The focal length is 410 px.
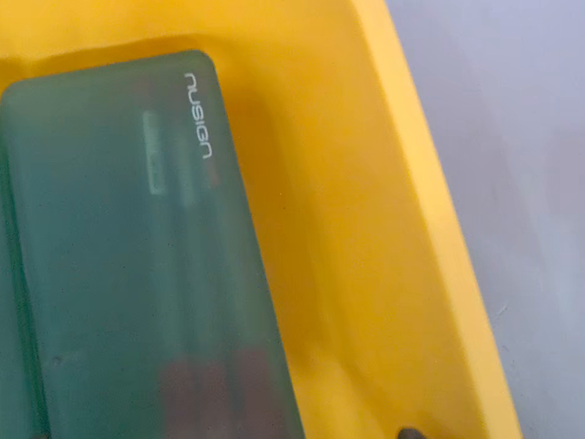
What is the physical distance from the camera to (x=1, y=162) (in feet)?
0.344

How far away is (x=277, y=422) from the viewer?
116mm

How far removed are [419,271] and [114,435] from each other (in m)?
0.085

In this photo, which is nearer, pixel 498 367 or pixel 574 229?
pixel 498 367

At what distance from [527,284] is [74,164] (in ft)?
0.581

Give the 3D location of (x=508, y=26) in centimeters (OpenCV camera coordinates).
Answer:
(7.1, -6.1, 15.5)

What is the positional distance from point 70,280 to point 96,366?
0.90 inches

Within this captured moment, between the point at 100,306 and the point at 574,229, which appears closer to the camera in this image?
the point at 100,306

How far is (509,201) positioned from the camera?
0.179 m

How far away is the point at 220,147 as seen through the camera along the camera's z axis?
124 mm

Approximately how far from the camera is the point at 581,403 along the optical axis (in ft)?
0.603

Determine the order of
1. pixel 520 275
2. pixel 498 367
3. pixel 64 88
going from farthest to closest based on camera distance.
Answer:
pixel 520 275 > pixel 64 88 > pixel 498 367

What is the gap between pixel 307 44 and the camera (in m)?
0.113

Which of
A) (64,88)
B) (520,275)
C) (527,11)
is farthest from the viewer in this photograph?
(520,275)

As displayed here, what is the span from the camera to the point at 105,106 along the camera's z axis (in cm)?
11.5

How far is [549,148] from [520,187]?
0.061 feet

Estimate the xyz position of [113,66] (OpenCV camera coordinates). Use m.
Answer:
(-0.055, -0.044, 0.118)

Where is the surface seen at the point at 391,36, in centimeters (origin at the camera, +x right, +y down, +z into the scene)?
(2.0, -3.7, 9.5)

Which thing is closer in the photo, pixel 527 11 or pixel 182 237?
pixel 182 237

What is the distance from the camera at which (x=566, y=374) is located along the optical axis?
185 mm

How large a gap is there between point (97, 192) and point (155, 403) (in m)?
0.057

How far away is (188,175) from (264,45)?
0.142ft

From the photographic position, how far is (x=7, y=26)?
104 millimetres
